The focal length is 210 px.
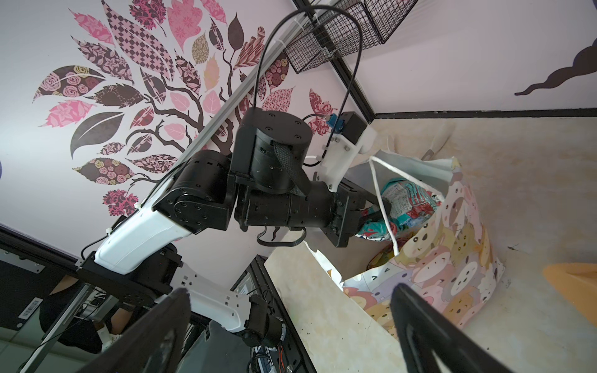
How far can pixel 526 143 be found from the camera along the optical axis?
43.8cm

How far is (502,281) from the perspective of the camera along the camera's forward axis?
34.4cm

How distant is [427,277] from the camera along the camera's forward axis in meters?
0.244

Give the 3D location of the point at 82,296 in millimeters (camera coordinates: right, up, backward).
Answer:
(-724, -392, -731)

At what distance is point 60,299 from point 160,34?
35.32 inches

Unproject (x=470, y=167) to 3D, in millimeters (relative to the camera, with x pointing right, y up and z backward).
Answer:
(423, 21, -489)

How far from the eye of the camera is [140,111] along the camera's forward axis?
1.971 feet

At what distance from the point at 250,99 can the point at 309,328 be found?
658mm

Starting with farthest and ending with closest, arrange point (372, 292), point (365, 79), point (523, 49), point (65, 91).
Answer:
point (365, 79)
point (65, 91)
point (523, 49)
point (372, 292)

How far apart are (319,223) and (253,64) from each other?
2.010ft

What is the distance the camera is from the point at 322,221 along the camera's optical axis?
25.9cm

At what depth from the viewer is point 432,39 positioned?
0.538 m

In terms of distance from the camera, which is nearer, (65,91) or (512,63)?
(512,63)

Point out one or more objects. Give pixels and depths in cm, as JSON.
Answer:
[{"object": "teal snack packet", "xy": [407, 200], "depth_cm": 27.0}]

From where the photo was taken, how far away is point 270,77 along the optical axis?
726mm

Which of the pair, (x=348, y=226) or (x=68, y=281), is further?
(x=68, y=281)

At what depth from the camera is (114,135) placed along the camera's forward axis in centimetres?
58.9

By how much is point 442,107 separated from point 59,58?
1.058m
